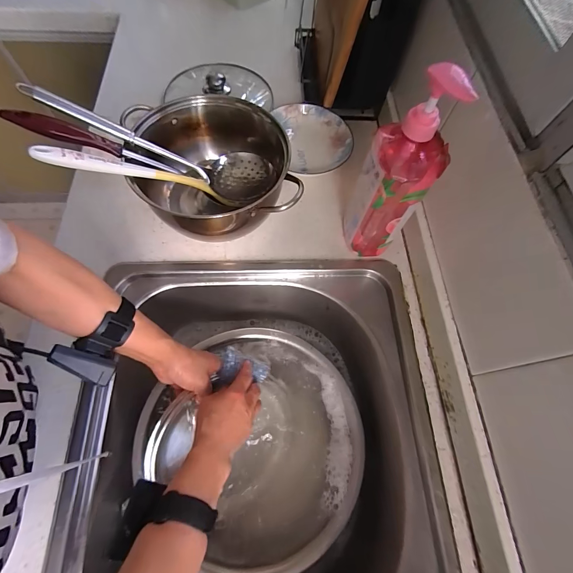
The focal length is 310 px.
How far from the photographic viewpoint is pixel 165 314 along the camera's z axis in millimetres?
541

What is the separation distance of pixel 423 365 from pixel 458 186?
0.389 meters

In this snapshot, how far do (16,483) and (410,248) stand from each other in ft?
1.661

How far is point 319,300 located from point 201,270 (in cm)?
19.4

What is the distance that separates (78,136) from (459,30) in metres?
0.556

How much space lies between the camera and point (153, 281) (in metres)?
0.476

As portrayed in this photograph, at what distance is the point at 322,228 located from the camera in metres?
0.531

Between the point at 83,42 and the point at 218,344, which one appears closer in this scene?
the point at 218,344

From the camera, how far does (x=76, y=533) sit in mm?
346

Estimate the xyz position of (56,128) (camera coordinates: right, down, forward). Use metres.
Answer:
(-0.282, -0.193, 0.375)

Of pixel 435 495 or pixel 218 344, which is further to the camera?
pixel 218 344

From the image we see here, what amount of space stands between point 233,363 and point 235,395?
6.5 cm

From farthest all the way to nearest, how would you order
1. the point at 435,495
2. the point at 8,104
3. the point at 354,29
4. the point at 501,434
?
the point at 8,104, the point at 354,29, the point at 435,495, the point at 501,434

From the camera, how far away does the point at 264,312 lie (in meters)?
0.607

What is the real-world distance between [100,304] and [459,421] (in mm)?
455

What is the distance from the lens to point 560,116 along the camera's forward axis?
27.5 cm

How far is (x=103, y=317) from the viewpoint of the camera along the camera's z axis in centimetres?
35.6

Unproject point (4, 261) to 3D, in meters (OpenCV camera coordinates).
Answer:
(-0.256, -0.022, 0.279)

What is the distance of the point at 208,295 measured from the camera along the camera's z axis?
1.720 ft

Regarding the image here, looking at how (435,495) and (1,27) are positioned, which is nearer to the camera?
(435,495)

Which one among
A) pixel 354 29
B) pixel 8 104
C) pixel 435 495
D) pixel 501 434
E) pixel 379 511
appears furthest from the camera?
pixel 8 104

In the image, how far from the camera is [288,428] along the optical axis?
508 millimetres

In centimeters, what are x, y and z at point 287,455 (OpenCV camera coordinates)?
(0.1, 27.6, 50.3)
